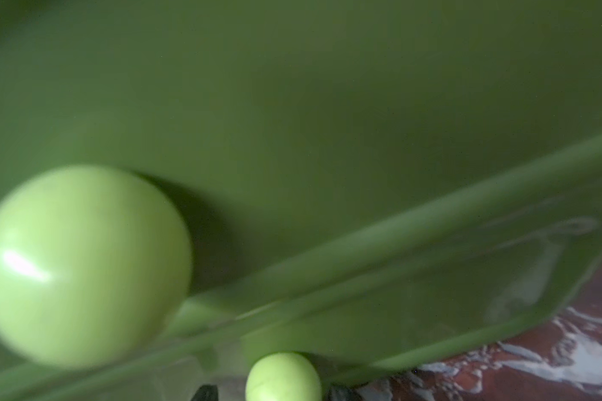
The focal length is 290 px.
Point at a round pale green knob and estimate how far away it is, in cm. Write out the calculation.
Position in the image: (284, 390)
Edge pixels: (245, 395), (321, 395)
Size in the image = 321 - 245 = 76 px
Actual size: about 2.3 cm
Depth = focal length * actual size / size in the image = 290 * 2.3 / 76 = 8.8 cm
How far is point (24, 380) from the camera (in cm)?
7.3
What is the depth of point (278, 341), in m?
0.083
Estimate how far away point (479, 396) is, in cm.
10.5
